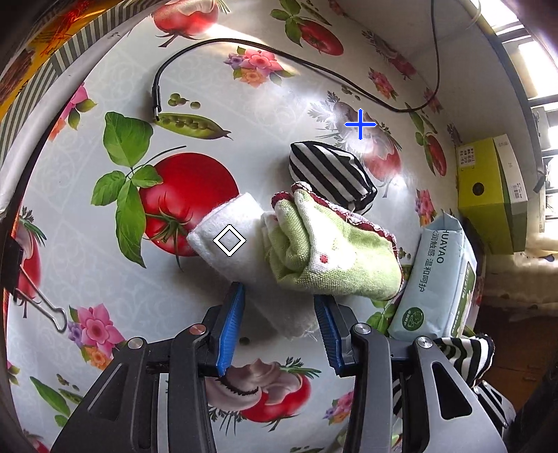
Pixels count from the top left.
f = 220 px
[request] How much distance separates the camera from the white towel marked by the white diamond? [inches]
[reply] I'd estimate 4.3 in.
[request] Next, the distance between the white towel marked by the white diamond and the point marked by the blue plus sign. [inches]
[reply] 6.9 in
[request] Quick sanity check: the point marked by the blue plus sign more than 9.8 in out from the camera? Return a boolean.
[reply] false
